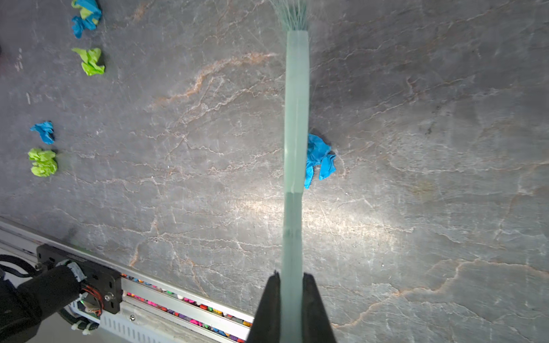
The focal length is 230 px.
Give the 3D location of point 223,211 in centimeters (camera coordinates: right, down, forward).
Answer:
(-6.2, 4.6, 29.0)

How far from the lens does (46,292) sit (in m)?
0.367

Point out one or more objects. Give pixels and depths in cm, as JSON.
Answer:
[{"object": "brush", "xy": [296, 106], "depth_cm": 9.0}, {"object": "table", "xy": [451, 106], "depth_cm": 18.0}, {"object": "blue scrap", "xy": [319, 159], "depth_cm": 22.7}]

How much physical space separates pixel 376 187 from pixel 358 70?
10.6 cm

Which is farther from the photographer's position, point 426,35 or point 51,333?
point 51,333

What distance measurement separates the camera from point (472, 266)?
0.199 m

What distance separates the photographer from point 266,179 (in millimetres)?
259

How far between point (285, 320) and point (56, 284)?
46.8 cm

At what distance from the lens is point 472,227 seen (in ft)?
0.630

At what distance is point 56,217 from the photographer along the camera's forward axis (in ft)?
1.411

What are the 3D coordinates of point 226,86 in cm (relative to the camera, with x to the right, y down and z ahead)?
(-5.3, -9.1, 25.4)

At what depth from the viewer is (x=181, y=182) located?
0.306 meters

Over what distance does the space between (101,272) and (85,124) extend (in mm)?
223

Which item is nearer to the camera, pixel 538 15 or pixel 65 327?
pixel 538 15

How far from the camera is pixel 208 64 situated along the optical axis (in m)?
0.257

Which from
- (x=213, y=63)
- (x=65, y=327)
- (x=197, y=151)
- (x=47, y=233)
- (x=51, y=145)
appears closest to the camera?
(x=213, y=63)

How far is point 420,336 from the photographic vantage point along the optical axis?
0.754 feet

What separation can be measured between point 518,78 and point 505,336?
0.710 feet
